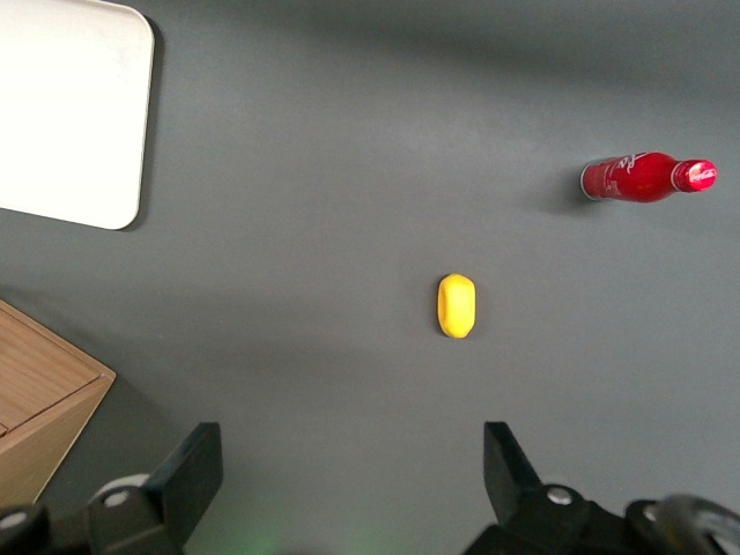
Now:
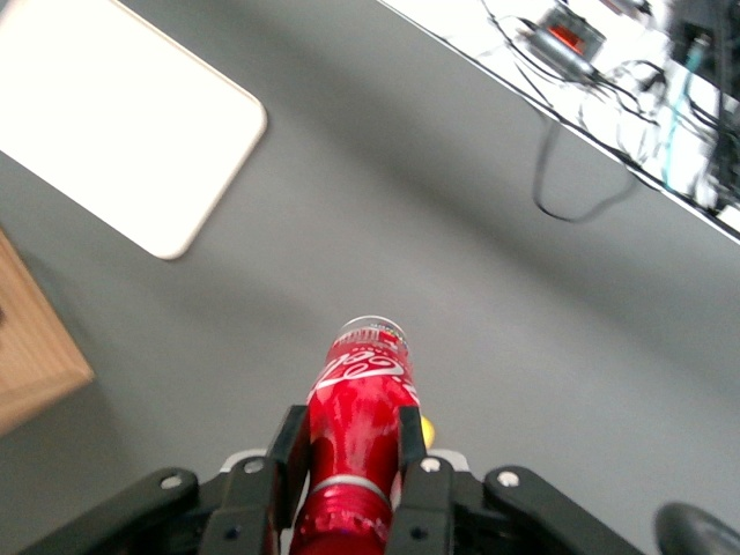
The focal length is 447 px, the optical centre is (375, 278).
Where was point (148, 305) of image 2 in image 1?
[134, 283]
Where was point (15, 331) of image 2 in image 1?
[11, 357]
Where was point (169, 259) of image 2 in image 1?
[128, 226]
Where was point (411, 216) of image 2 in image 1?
[354, 65]
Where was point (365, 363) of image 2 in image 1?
moved
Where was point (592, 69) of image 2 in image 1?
out of view
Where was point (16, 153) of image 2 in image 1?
out of view
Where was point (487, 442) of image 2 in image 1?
[538, 272]
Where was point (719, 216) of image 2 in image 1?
out of view
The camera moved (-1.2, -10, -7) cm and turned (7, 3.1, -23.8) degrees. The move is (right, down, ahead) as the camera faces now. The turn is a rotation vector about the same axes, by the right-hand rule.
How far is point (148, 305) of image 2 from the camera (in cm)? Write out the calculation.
Match in image 1: (134, 283)
Lens distortion: small
Without the rotation = (134, 283) rotated by (-7, -3.1, 23.8) degrees = (112, 232)
Parallax in y = 232 − 305 = -73 px
Pixels from centre = 232 − 278 = -46 px
Depth = (focal length × move down − pixels from centre × move ahead) ÷ parallax = (447 × (-10) − (-46) × (-7)) ÷ (-73) = (-4470 − 322) ÷ (-73) = -4792 ÷ (-73) = 65.6 cm
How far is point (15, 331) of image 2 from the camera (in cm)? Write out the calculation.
Match in image 1: (11, 357)
Lens distortion: small
Without the rotation = (11, 357) rotated by (-7, -3.1, 23.8) degrees = (-46, 248)
Parallax in y = 248 − 331 = -83 px
Pixels from centre = 248 − 278 = -30 px
Depth = (focal length × move down − pixels from centre × move ahead) ÷ parallax = (447 × (-10) − (-30) × (-7)) ÷ (-83) = (-4470 − 210) ÷ (-83) = -4680 ÷ (-83) = 56.4 cm
